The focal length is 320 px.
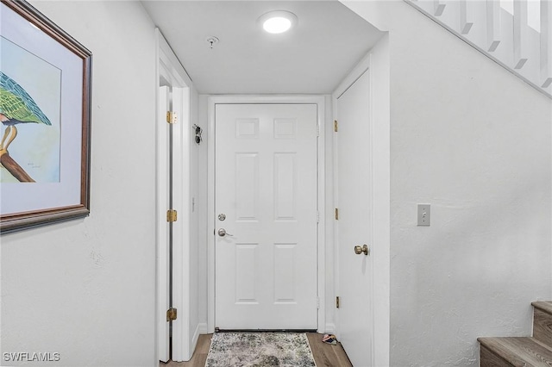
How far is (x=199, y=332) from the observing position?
273 cm

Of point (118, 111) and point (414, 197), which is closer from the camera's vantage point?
point (118, 111)

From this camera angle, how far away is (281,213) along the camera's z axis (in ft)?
9.18

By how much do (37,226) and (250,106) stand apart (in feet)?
7.21

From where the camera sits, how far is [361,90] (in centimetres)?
201

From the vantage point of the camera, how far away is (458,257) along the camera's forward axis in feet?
4.92

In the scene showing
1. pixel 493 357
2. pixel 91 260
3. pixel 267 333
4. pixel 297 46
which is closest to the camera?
pixel 91 260

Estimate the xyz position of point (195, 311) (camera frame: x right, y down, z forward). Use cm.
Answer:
(-65, 104, 257)

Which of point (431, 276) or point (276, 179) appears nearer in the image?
point (431, 276)

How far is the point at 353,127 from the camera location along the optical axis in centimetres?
221

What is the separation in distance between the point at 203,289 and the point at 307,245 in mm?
977

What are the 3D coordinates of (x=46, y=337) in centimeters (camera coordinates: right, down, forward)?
(-58, 39, 80)

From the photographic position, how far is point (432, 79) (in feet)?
4.90

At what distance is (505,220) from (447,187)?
0.32 metres

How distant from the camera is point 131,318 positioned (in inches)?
51.1

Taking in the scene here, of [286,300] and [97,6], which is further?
[286,300]

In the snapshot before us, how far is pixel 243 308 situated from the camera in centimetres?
278

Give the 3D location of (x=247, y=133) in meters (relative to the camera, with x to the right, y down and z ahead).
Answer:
(-0.25, -0.44, 2.78)

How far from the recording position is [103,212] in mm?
1088

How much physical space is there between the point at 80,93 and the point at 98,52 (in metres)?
0.21

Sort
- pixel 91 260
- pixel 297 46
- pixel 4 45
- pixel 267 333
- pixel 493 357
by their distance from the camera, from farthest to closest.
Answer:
1. pixel 267 333
2. pixel 297 46
3. pixel 493 357
4. pixel 91 260
5. pixel 4 45

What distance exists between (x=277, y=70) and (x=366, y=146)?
2.68ft

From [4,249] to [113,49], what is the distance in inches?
31.1
